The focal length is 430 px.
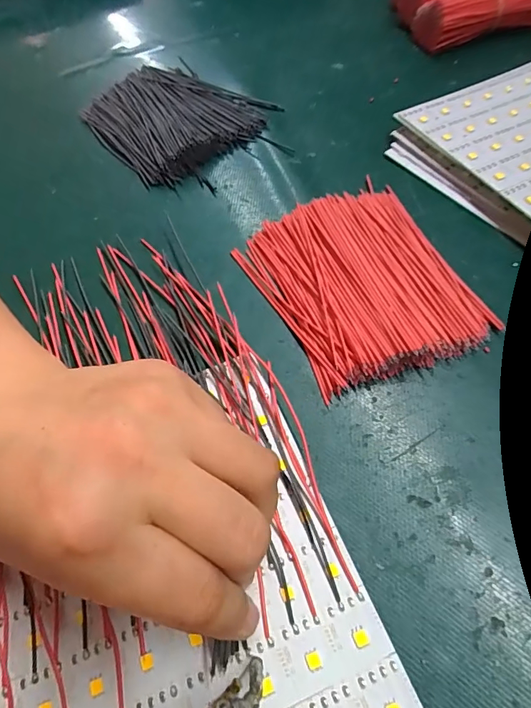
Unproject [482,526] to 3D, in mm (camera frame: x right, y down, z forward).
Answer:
(91, 72, 180)

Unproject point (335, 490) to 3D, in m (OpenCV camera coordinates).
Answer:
(0.031, 0.061, 0.192)

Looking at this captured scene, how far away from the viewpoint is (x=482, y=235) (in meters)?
0.260

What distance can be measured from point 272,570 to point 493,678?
8.6 centimetres

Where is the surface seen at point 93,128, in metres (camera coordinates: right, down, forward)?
(-0.139, -0.181, 0.345)

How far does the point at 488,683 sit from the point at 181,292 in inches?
8.72

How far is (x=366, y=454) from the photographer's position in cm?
19.9

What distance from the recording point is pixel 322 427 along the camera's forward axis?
0.683ft

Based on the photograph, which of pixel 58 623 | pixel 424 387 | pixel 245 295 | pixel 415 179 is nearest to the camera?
pixel 58 623

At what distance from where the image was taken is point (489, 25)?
0.361 m

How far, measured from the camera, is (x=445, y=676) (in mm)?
156

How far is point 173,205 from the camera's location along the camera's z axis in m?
0.309

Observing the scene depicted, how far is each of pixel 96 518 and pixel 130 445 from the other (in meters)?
0.020

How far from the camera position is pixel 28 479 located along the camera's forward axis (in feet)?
0.383

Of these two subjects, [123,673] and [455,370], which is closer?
[123,673]

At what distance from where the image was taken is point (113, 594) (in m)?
0.113

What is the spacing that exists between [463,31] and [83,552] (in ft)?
1.501

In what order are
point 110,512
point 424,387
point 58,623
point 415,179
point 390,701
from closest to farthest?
point 110,512
point 390,701
point 58,623
point 424,387
point 415,179

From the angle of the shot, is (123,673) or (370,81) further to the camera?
(370,81)

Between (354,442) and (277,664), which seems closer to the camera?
(277,664)

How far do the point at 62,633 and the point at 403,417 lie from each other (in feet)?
0.562

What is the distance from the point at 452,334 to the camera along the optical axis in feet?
0.711

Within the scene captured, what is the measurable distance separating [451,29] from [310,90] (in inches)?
5.05
